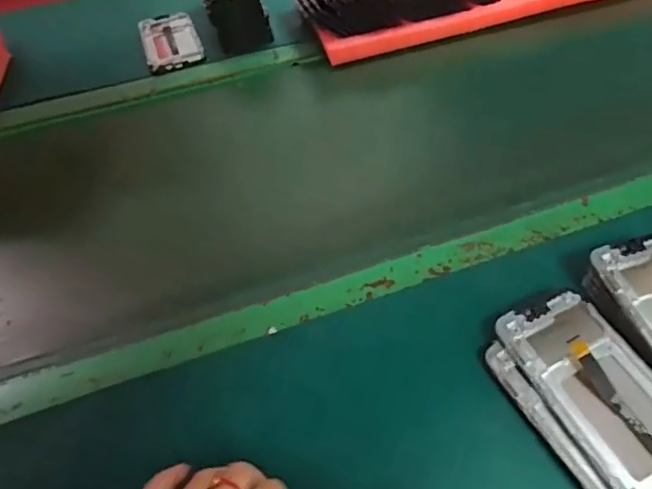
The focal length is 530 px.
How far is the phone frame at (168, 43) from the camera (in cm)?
75.9
